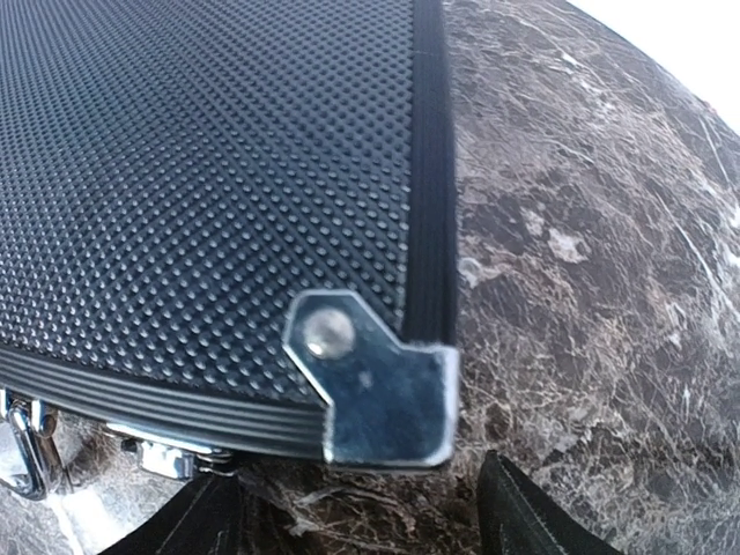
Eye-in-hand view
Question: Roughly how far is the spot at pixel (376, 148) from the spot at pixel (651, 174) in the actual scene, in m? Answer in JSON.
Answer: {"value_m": 0.151}

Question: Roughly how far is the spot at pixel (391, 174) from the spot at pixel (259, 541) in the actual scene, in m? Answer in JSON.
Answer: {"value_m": 0.100}

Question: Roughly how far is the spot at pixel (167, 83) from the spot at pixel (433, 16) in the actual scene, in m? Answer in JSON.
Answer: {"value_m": 0.056}

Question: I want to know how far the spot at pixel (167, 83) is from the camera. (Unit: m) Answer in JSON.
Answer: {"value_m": 0.062}

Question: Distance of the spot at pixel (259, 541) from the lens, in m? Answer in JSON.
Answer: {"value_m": 0.091}

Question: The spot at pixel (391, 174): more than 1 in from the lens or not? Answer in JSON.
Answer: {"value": true}

